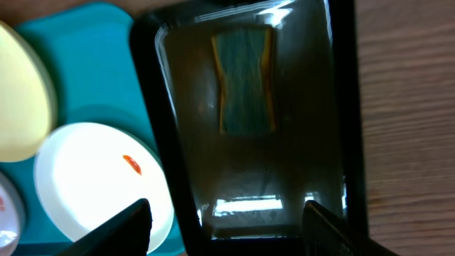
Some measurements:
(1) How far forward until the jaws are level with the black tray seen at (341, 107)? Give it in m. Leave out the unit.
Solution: 0.141
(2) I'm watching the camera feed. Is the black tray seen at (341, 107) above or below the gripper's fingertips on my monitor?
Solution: above
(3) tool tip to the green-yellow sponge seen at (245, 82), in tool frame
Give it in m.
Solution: right: 0.019; up: 0.016; forward: 0.159
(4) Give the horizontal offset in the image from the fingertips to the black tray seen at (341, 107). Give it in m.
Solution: right: 0.112
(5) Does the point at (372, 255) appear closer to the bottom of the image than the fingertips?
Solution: yes
